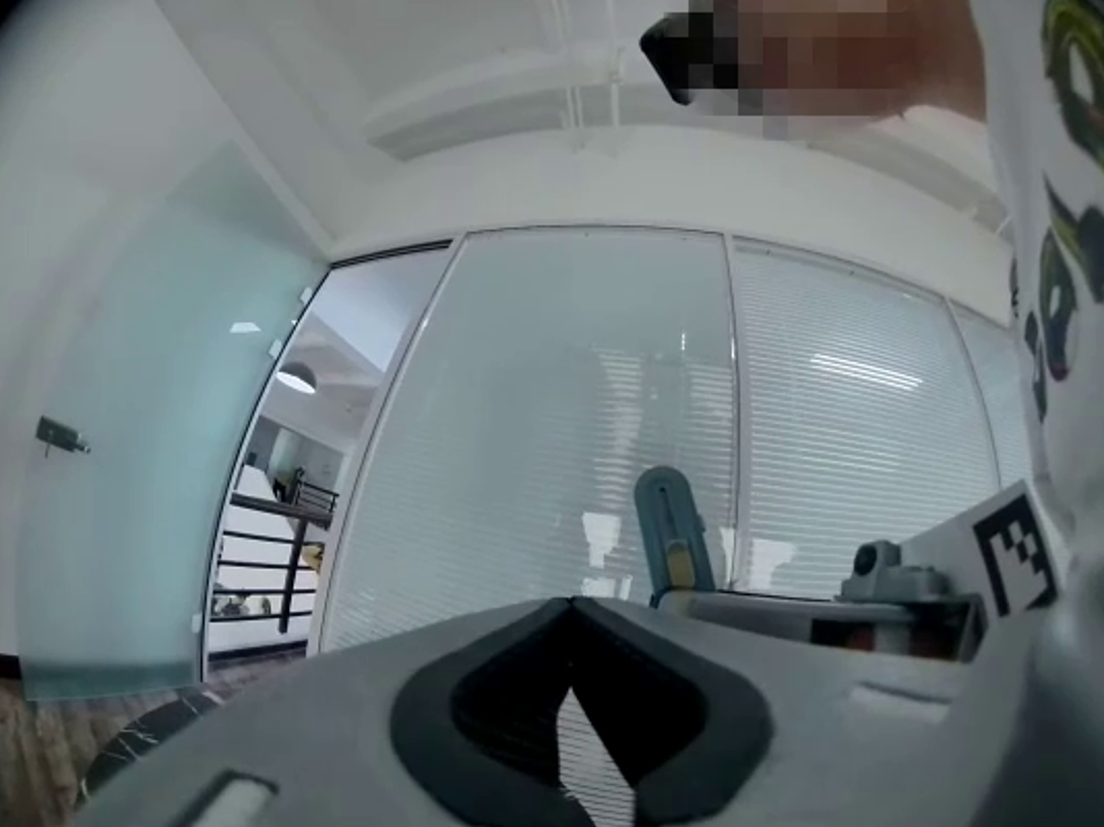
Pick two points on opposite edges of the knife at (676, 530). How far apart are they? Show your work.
Real span ≈ 3.0 cm
Opposite edges: (641, 538), (702, 525)
Apparent span = √((702 − 641)² + (538 − 525)²) = 62 px
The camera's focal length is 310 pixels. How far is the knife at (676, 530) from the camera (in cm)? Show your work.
Depth = focal length × real span ÷ apparent span = 310 × 3.0 ÷ 62 = 15.0 cm
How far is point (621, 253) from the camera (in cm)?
105.8
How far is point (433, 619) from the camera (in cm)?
73.5
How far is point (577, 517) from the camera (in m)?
0.778
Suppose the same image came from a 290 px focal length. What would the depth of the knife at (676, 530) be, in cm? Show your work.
Depth = focal length × real span ÷ apparent span = 290 × 3.0 ÷ 62 = 14.0 cm
